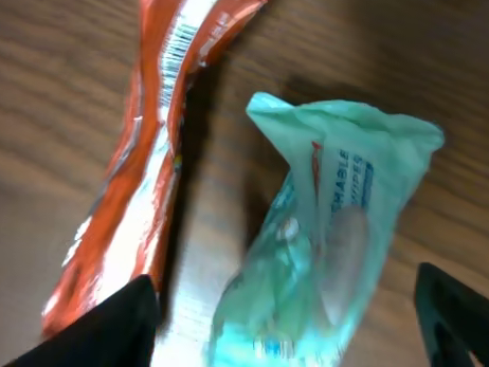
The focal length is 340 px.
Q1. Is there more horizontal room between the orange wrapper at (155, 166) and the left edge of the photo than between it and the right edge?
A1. no

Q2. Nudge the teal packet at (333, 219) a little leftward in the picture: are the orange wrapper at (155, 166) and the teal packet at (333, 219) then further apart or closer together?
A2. closer together

